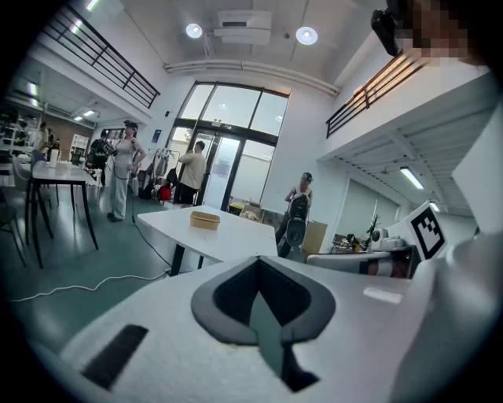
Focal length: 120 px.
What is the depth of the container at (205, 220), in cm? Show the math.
Physical span ≈ 14.5 cm
Edges: (190, 218), (218, 223)
Span in pixels = √((218 − 190)² + (223 − 218)²) = 28 px
Distance from the camera = focal length × physical span ÷ span in pixels = 120 × 14.5 ÷ 28 = 62.1 cm
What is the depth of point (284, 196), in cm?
303.8
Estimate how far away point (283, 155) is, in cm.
301.5
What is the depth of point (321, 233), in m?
2.993
